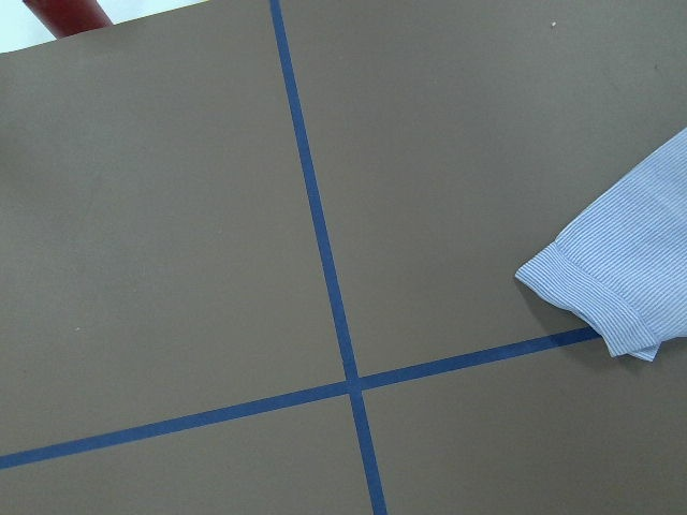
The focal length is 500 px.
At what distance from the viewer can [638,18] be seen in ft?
1.49

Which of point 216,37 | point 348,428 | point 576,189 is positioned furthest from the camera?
point 216,37

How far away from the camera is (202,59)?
0.48 m

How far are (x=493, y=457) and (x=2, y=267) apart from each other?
1.447 ft

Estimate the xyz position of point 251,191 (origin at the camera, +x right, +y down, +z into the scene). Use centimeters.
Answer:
(-8.1, -6.1, 44.0)

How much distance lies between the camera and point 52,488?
388 millimetres

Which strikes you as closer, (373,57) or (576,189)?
(576,189)

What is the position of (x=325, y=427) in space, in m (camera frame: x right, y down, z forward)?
(-0.014, 0.128, 0.383)

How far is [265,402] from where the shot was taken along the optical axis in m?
0.39

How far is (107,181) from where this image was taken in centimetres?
45.4

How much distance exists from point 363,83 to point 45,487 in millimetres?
430

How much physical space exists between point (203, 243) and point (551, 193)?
29.8 cm

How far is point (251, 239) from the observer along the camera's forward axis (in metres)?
0.43

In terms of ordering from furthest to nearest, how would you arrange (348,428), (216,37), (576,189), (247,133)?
(216,37) → (247,133) → (576,189) → (348,428)

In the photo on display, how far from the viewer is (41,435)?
0.40 metres

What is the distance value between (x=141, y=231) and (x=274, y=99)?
170mm

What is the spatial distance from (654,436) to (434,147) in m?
0.28

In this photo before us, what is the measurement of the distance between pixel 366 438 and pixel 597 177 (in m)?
0.29

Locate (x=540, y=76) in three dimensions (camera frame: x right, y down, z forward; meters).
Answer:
(0.176, -0.165, 0.446)

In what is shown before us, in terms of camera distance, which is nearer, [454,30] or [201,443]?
[201,443]

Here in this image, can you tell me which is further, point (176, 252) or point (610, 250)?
point (176, 252)

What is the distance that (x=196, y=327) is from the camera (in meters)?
0.41

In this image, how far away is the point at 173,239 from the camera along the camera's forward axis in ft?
1.42
